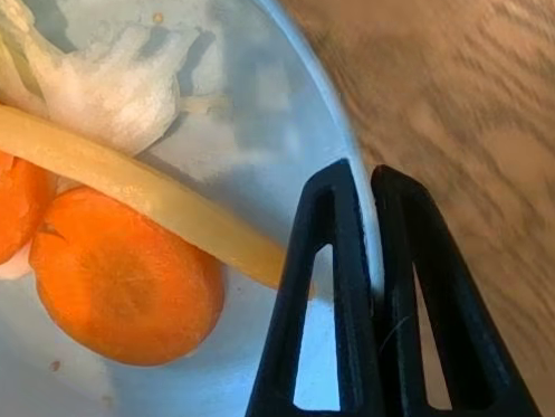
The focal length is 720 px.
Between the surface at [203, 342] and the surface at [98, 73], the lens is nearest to the surface at [98, 73].
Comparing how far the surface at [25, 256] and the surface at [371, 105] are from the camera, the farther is the surface at [371, 105].
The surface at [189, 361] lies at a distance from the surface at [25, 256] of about 0.044 metres.
